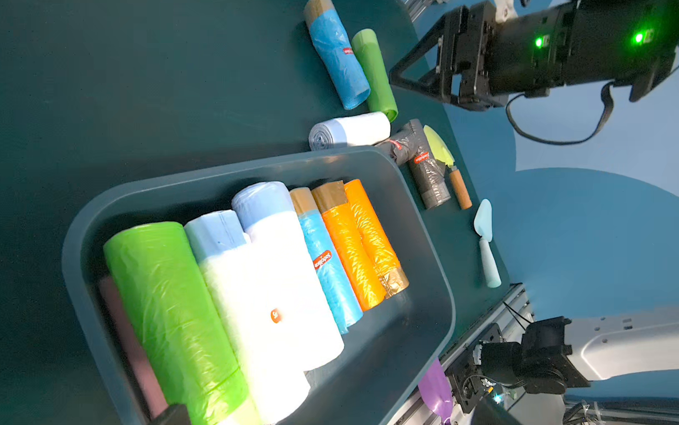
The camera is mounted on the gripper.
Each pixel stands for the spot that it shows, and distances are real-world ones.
Question: The spot at x=416, y=292 is how far from the spot at x=41, y=44?
Answer: 17.8 in

Question: Need depth of the spot at x=41, y=44 from the camera.
Answer: 9.3 in

Question: What is the true 3D distance from the spot at x=319, y=258 to the spot at x=526, y=354?
Answer: 13.9 in

Question: the depth at the spot at x=1, y=258?
Answer: 7.0 in

Question: Tell me the distance from the viewpoint to the spot at x=526, y=354.
Answer: 16.0 in

